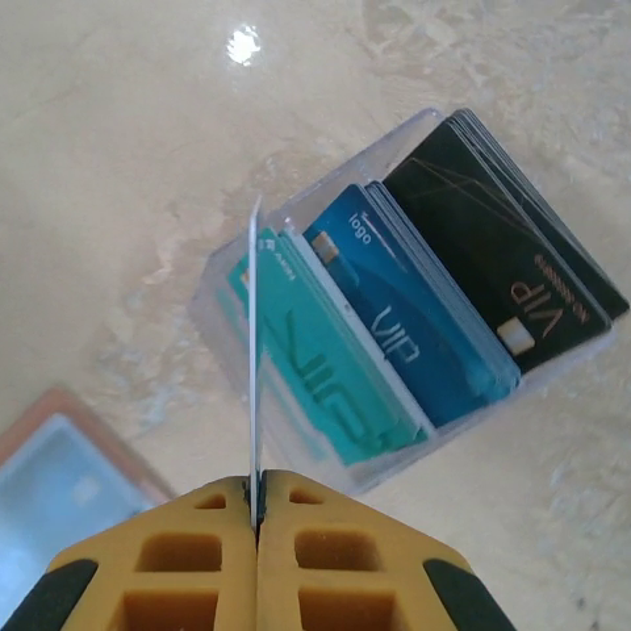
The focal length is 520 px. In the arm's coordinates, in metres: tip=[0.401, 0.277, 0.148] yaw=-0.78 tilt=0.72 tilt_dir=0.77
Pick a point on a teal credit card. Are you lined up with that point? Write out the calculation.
Teal credit card: at (337, 387)
Where the gripper would land if it went straight down: (259, 468)
Error right in the image ≈ 0.028 m
Error up in the image ≈ 0.030 m
Image right, in the arm's axes = (cos(yaw), sin(yaw)) = (cos(-0.78), sin(-0.78)) = (0.711, -0.703)
Image up, in the arm's axes = (-sin(yaw), cos(yaw)) = (0.703, 0.711)
Move = error right · image right + error up · image up = 0.028 · (0.711, -0.703) + 0.030 · (0.703, 0.711) = (0.041, 0.002) m
Goal = tip + move = (0.401, 0.277) + (0.041, 0.002) = (0.442, 0.279) m
Length of the move = √(0.041² + 0.002²) = 0.041 m
Lined up (within 0.02 m)? 0.041 ≥ 0.02, so no
